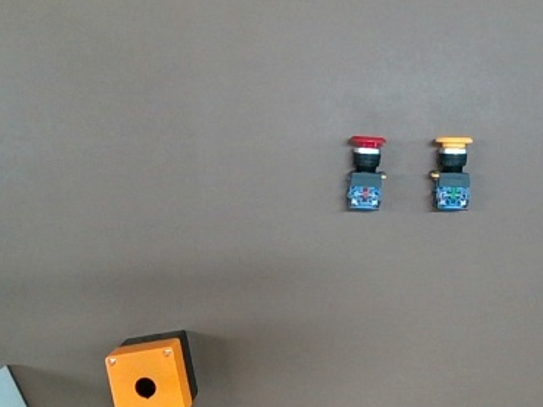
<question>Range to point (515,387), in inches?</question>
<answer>24.3</answer>
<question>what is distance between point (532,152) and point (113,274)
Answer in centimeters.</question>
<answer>48.3</answer>
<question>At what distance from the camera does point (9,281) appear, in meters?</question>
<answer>0.660</answer>
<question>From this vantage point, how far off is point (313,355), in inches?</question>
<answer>25.0</answer>
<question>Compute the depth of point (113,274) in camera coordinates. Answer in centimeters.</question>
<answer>64.9</answer>
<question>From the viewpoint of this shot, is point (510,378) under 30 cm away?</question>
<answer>nope</answer>
